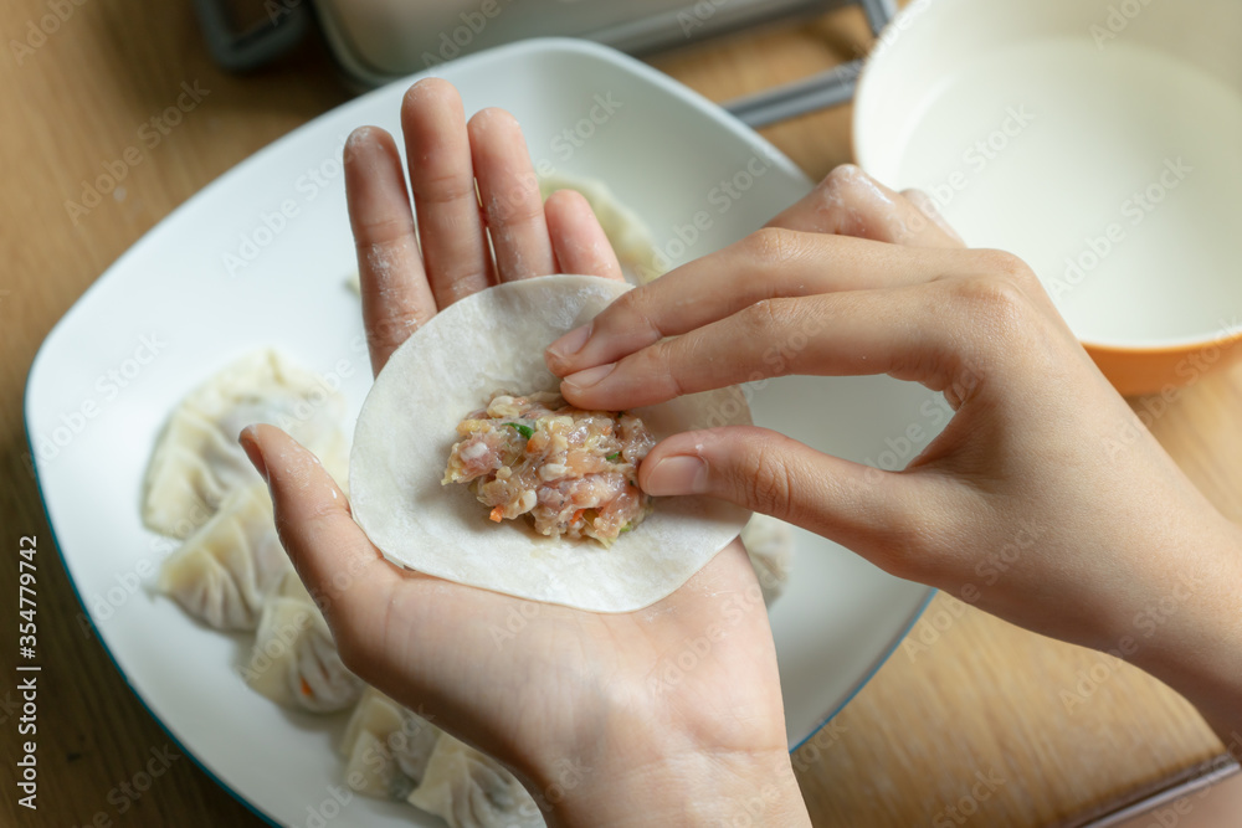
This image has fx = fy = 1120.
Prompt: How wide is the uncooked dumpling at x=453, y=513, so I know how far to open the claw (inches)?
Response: ~3 inches.

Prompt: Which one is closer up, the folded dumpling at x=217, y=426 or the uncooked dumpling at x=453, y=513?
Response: The uncooked dumpling.

